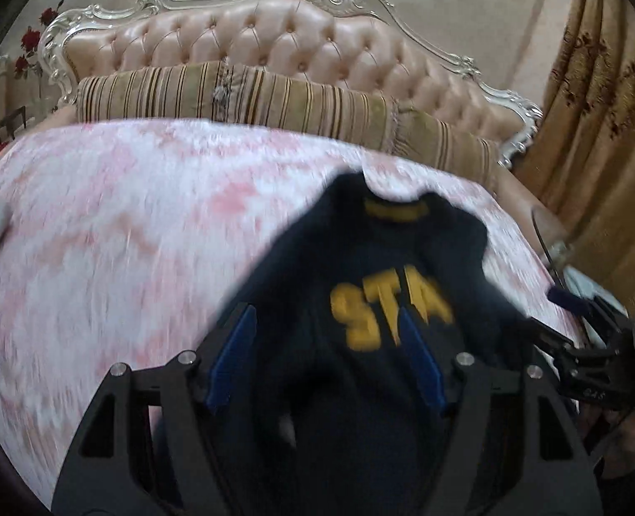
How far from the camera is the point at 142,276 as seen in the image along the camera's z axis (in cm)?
19.4

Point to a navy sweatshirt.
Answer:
(365, 283)

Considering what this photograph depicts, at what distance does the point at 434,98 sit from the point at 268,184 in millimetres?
793

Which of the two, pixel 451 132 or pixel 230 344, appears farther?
pixel 451 132

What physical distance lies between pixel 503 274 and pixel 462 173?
0.570 meters

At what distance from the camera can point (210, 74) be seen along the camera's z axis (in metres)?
0.515

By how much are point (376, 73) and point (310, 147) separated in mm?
492

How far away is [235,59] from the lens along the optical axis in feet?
1.883

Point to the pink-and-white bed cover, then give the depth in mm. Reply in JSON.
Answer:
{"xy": [136, 232], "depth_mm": 220}

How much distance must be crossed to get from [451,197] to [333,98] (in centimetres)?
42.1

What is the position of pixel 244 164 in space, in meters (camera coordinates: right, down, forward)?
(-0.112, -0.142, 0.363)

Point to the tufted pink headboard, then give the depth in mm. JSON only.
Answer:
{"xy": [282, 36], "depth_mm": 566}

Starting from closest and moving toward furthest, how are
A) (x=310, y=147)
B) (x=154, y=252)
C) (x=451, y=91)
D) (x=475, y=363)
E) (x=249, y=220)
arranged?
1. (x=475, y=363)
2. (x=154, y=252)
3. (x=249, y=220)
4. (x=310, y=147)
5. (x=451, y=91)

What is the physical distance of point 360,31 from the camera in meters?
0.593

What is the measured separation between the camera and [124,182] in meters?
0.260

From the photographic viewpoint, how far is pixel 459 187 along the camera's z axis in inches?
22.70

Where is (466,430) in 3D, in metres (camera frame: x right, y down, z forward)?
(0.035, 0.042, 0.044)

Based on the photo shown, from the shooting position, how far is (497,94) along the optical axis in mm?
843

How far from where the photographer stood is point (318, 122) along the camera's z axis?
24.76 inches

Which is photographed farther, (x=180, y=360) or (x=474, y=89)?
(x=474, y=89)

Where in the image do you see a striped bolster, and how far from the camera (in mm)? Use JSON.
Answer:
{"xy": [248, 95], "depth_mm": 561}
